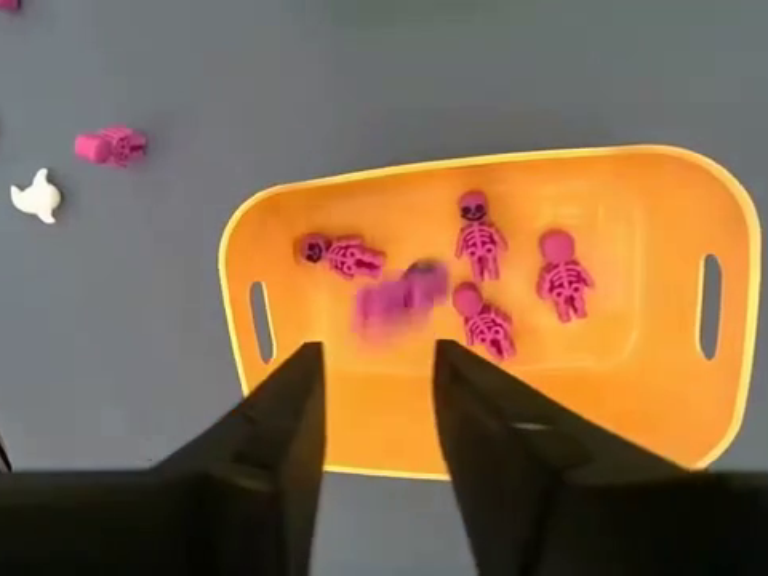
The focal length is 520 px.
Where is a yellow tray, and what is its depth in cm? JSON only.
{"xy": [492, 160], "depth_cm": 16.1}
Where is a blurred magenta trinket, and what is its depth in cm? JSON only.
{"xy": [397, 300], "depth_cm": 22.0}
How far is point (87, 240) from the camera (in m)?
0.260
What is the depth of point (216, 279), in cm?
24.6
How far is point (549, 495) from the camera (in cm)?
6.1
